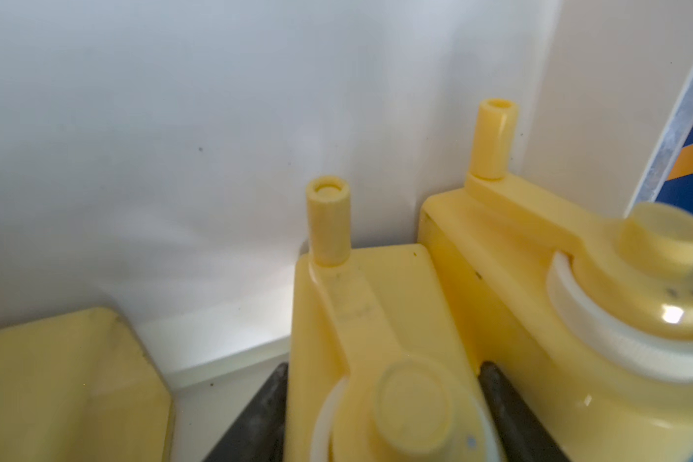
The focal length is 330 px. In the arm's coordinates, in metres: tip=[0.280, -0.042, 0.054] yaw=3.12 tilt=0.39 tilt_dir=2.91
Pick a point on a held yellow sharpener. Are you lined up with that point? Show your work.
Held yellow sharpener: pixel (374, 328)
Spot straight below the gripper: (349, 276)
Gap right in the picture ~ -0.006 m, after correcting for the viewing angle (in raw pixels, the point is right of the landing spot)
Gap up in the picture ~ 0.028 m, after correcting for the viewing angle (in raw pixels, the point is below the landing spot)
Picture right, in the arm's axes = (cos(yaw), sin(yaw)) = (cos(3.12), sin(3.12)) = (-1.000, 0.022)
Picture up, in the arm's axes = (-sin(yaw), cos(yaw)) = (-0.022, -1.000)
Move = gap right * picture right + gap up * picture up = -0.006 * (-1.000, 0.022) + 0.028 * (-0.022, -1.000) = (0.005, -0.028) m
New position = tip + move = (0.280, -0.042) + (0.005, -0.028) = (0.285, -0.070) m
Length of the move = sqrt(0.005**2 + (-0.028)**2) = 0.028 m
Lined up (within 0.02 m)? 0.028 >= 0.02, so no
